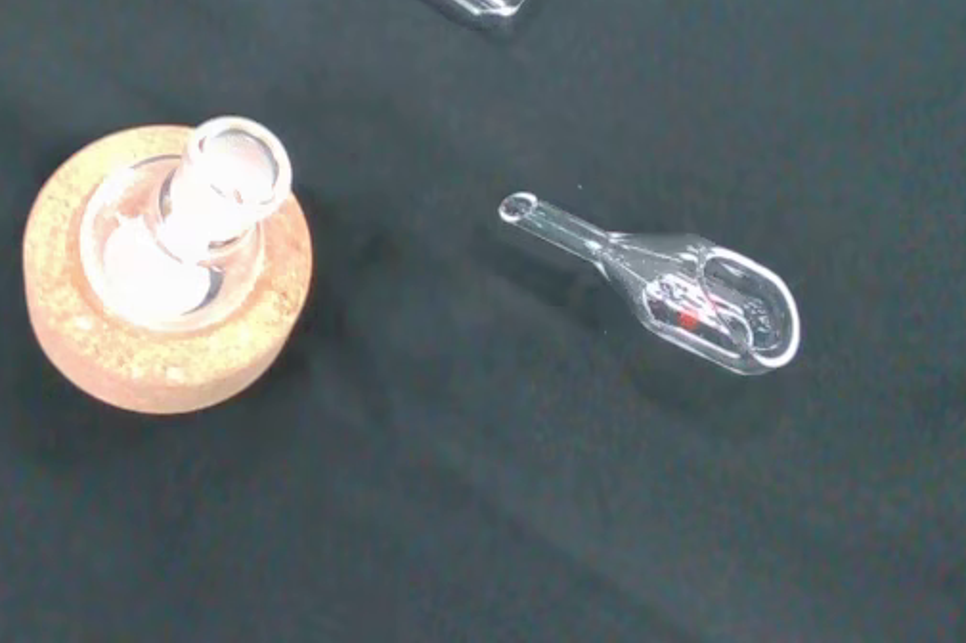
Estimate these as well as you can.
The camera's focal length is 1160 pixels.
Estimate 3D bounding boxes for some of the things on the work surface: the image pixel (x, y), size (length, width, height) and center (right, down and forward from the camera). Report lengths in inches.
- glass weighing funnel: [720, 305]; [4.1, 1.3, 0.8]; [2.2, -0.6, 15.6] in

